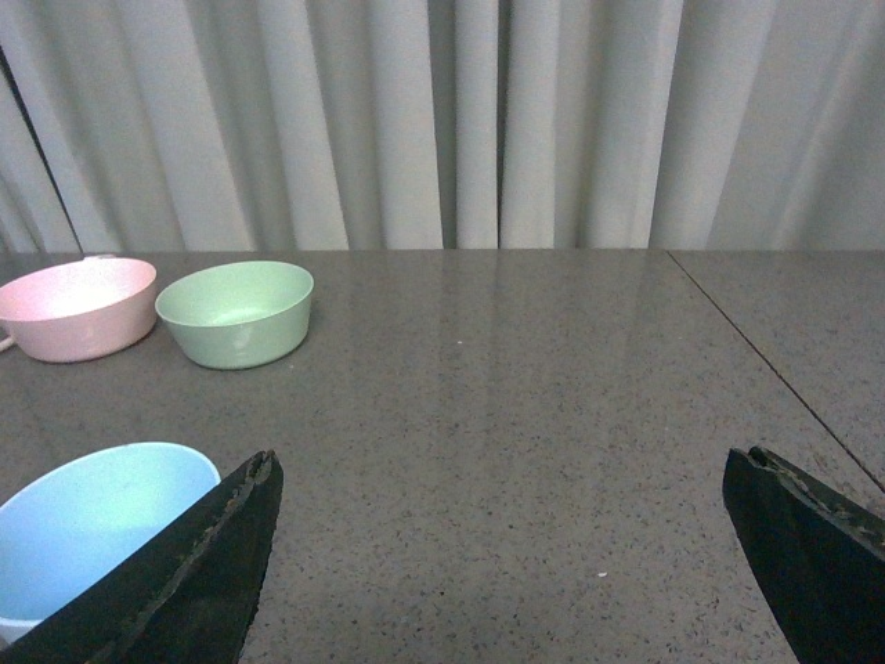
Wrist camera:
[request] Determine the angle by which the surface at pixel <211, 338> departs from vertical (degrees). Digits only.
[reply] 14
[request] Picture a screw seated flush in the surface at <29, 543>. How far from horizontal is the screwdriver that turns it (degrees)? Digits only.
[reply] 14
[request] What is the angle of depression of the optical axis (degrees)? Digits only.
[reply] 29
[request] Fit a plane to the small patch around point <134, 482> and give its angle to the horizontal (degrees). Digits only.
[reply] 80
